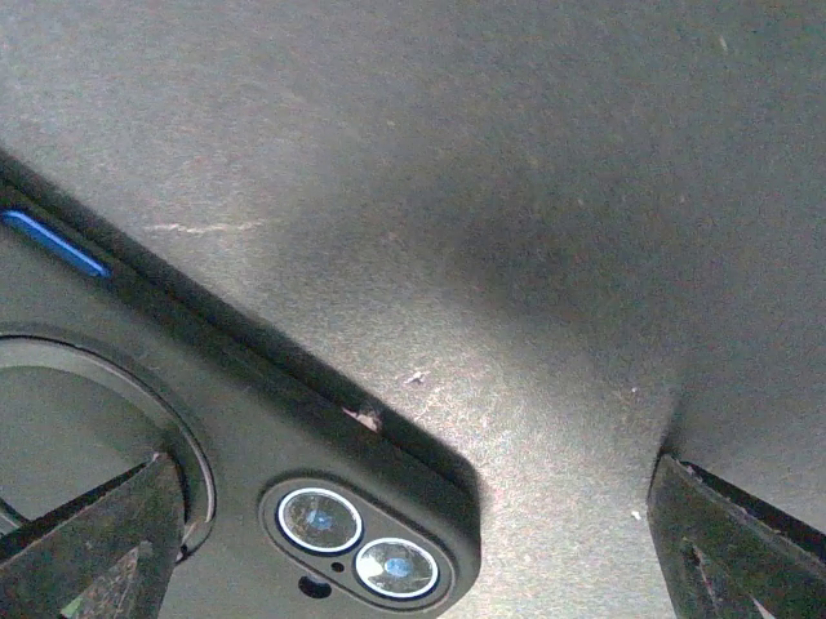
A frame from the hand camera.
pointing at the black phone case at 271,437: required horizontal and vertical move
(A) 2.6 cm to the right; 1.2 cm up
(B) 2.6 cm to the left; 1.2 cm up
B
